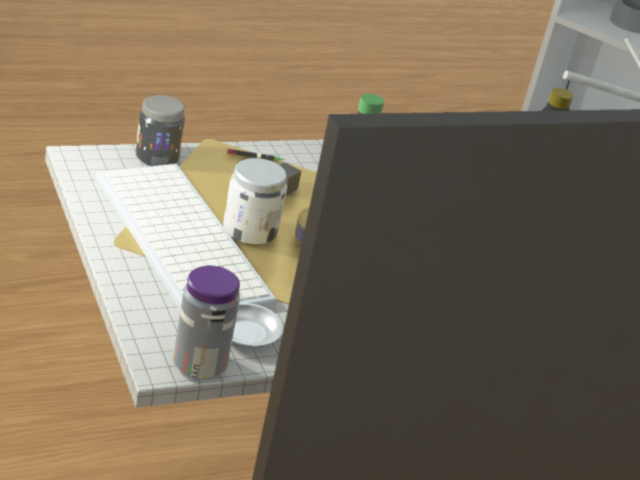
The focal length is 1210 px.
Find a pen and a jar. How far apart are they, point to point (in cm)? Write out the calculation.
Pen: pixel (253, 154), depth ≈ 195.0 cm
Jar: pixel (160, 130), depth ≈ 183.6 cm
Offset in the image plane ≈ 13.8 cm
Depth offset = 195.0 - 183.6 = 11.4 cm
Distance = √(offset in the image plane² + depth offset²) = √(13.8² + 11.4²) = 17.9 cm
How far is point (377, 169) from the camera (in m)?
0.880
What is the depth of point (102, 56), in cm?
407.5
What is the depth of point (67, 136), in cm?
359.0
